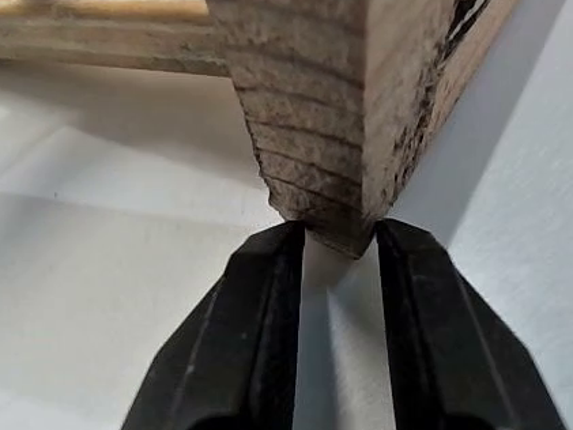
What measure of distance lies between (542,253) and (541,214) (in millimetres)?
12

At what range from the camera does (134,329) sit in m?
0.108

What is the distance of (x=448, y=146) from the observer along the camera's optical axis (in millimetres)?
121

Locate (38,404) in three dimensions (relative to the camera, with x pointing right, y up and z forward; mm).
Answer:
(-57, -44, 102)

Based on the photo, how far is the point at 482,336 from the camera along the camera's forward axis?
5.9 centimetres

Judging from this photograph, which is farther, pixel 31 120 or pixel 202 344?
pixel 31 120

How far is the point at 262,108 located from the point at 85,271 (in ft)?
0.254

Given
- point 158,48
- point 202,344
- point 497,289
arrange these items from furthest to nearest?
point 158,48 → point 497,289 → point 202,344

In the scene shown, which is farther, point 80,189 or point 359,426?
point 80,189

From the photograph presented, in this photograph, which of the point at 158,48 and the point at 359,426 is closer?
the point at 359,426

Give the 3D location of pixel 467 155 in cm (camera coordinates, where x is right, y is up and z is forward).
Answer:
(5.4, 1.8, 11.8)

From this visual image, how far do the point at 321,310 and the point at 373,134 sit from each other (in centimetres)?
4.8

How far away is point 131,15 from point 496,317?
13.1 cm

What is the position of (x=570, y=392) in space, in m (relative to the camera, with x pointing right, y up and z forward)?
(0.057, -0.036, 0.079)

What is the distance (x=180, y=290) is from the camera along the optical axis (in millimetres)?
112

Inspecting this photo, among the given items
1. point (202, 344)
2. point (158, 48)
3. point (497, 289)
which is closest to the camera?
point (202, 344)

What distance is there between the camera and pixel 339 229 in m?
0.091

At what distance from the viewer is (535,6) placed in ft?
0.518

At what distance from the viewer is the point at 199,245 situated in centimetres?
11.9

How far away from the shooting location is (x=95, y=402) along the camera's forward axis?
0.100 metres

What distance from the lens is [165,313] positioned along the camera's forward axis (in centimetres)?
10.8

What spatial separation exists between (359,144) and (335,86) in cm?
1.1
